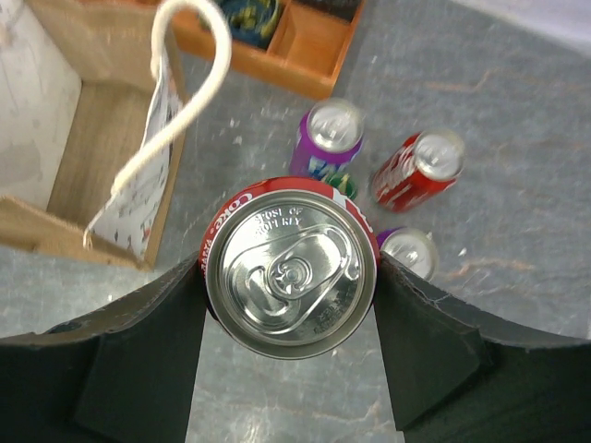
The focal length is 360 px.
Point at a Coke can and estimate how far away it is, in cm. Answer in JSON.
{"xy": [290, 251], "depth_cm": 12.0}
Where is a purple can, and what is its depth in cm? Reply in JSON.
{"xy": [329, 142], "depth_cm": 33.7}
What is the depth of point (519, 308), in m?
0.445
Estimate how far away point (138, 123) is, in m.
0.427
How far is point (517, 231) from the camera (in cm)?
46.9
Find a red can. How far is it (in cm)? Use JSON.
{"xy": [426, 166], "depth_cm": 34.5}
